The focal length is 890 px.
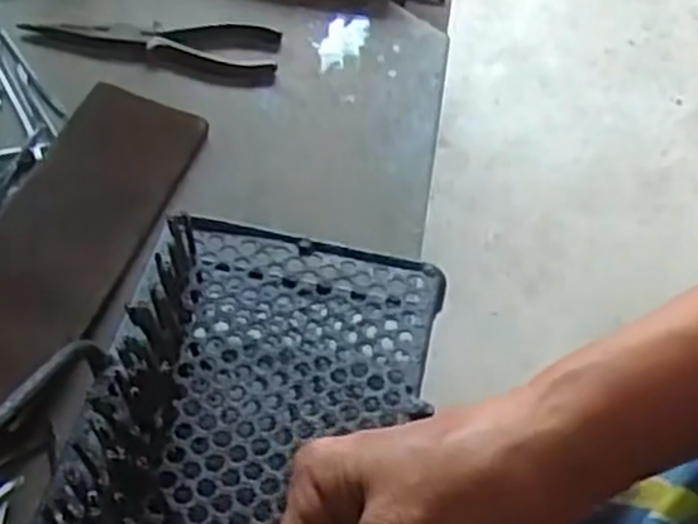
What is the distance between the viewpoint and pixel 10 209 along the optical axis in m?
0.530

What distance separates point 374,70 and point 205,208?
17.8 centimetres

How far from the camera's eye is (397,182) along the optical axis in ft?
1.966

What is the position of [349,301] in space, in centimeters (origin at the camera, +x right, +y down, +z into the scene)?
(0.0, 2.0, 44.7)

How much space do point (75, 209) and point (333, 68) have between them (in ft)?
0.730

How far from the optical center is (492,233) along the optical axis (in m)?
1.253

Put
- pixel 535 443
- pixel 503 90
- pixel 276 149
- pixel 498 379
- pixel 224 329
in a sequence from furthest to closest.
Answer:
pixel 503 90
pixel 498 379
pixel 276 149
pixel 224 329
pixel 535 443

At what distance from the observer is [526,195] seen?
1285 mm

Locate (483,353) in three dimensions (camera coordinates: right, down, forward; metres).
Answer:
(0.171, 0.117, 1.136)

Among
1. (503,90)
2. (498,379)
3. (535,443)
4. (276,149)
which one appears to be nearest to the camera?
(535,443)

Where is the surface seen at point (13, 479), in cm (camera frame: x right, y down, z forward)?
(-17.3, 11.2, 45.7)

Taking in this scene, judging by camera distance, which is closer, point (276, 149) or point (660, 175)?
point (276, 149)

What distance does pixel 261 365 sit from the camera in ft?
1.389

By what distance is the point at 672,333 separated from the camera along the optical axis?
31.2cm

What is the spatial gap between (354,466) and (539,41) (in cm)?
131.8

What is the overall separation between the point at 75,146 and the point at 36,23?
147 mm

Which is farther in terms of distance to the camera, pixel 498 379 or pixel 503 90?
pixel 503 90

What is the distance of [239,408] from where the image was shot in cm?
40.9

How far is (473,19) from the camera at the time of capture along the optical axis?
152.3 cm

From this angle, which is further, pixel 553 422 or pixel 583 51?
pixel 583 51

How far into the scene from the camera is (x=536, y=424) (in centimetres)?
29.6

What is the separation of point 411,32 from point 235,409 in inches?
15.08

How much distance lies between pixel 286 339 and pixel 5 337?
0.566ft
